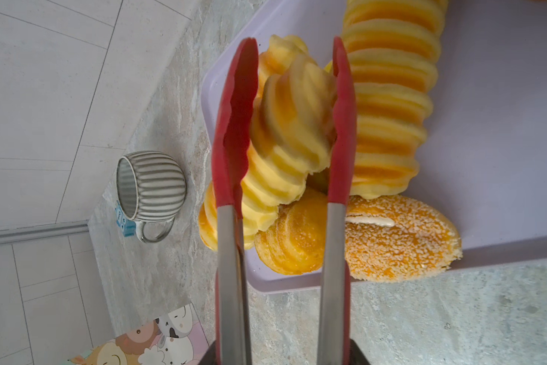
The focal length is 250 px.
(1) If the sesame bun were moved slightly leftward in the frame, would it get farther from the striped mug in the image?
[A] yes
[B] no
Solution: [B] no
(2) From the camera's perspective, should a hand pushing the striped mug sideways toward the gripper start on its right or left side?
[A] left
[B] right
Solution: [A] left
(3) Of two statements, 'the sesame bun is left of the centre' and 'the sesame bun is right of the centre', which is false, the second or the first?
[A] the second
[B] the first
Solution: [B] the first
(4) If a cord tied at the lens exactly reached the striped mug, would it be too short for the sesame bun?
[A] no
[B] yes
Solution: [A] no
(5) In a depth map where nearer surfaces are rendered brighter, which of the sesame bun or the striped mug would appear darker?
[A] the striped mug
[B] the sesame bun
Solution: [A] the striped mug
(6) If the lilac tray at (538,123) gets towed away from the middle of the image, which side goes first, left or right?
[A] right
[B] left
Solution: [A] right
